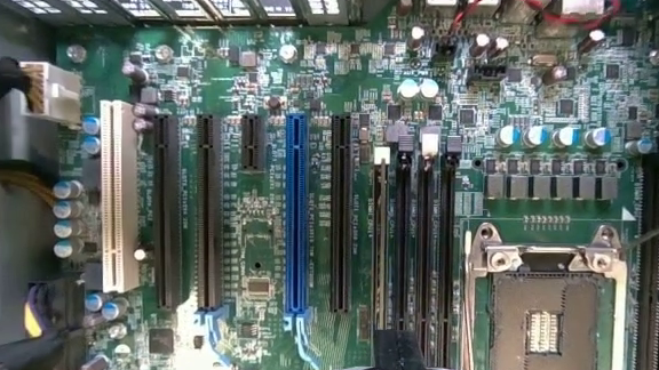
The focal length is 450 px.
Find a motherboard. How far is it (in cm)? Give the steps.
Position in the image: (299, 191)
Edge pixels: (63, 234), (643, 192)
Size in the image = √((643 - 63)² + (234 - 192)²) = 582 px
Real size ≈ 26.7 cm
Distance from the camera = focal length · real size / size in the image = 450 · 26.7 / 582 = 20.6 cm
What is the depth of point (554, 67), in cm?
19.4
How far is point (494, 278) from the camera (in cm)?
20.7
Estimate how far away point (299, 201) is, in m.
0.205
